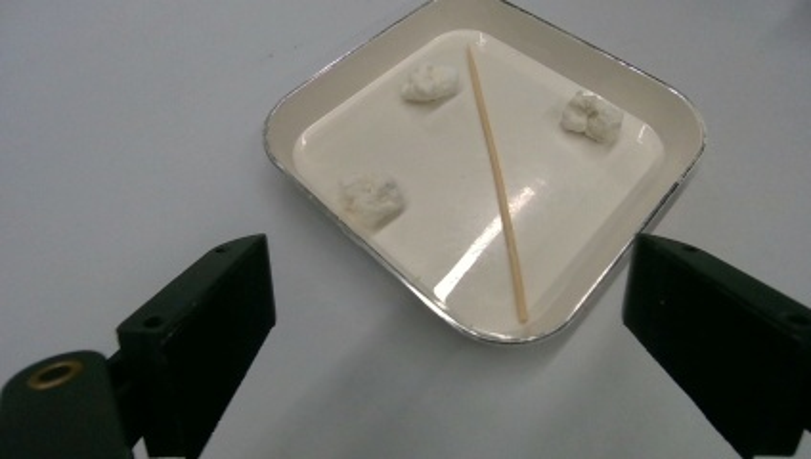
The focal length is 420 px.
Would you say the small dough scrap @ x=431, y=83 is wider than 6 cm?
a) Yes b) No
b

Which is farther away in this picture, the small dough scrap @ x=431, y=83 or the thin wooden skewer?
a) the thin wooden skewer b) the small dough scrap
b

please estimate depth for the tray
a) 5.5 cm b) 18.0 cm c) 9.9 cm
b

